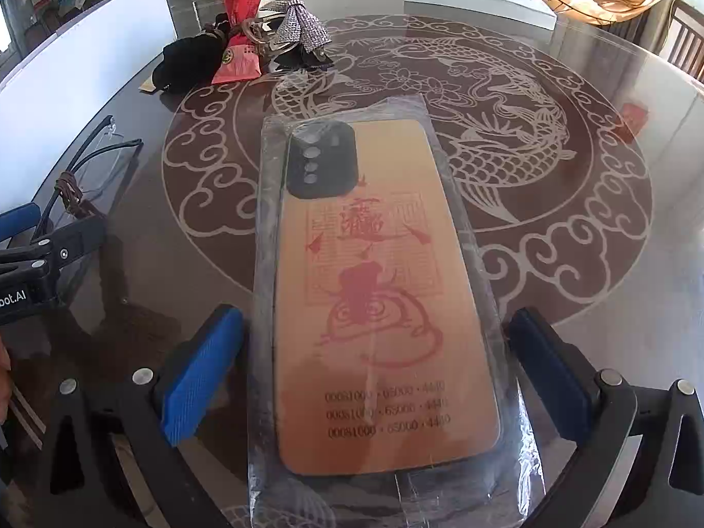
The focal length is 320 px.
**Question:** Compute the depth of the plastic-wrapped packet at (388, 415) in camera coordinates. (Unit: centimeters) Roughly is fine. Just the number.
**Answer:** 9

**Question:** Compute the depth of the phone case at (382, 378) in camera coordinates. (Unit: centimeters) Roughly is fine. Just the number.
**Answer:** 9

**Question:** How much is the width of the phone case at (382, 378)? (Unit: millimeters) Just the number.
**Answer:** 73

